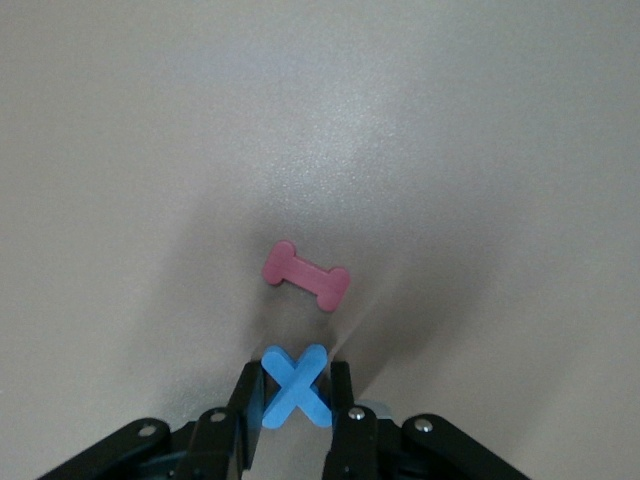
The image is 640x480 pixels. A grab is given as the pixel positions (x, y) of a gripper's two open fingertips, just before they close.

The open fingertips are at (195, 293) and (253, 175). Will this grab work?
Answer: No

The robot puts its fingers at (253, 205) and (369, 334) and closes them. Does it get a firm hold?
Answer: Yes

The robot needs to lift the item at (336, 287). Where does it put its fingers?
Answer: [[284, 319], [329, 229]]

